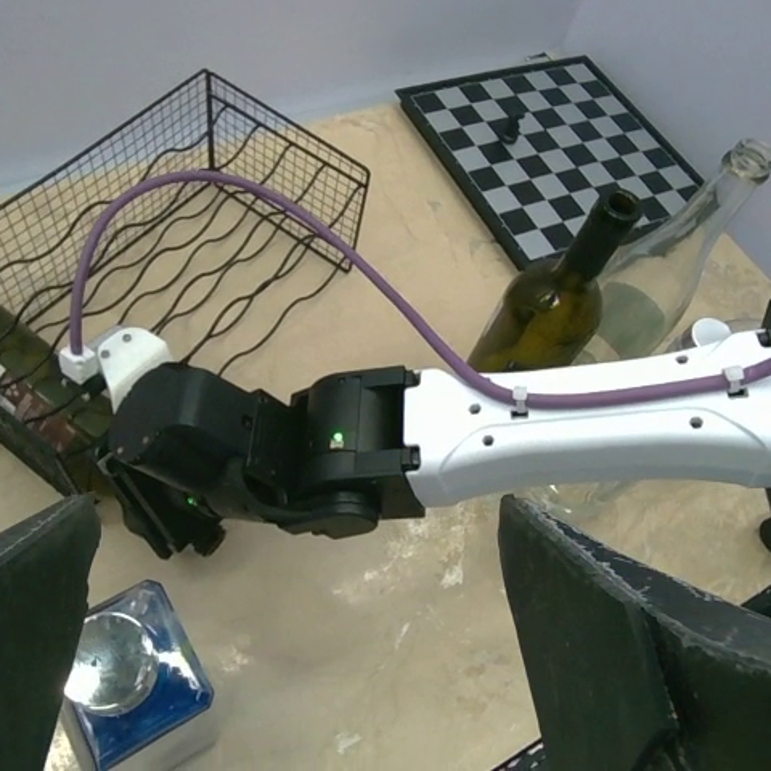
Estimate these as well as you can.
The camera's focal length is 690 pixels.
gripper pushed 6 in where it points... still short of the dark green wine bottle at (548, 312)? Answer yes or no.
yes
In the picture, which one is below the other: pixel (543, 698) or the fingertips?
Pixel (543, 698) appears below the fingertips in the picture.
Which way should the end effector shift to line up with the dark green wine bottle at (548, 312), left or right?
Right, judging by the image.
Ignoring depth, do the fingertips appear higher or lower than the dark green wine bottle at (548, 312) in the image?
In the image, the fingertips appear lower than the dark green wine bottle at (548, 312).
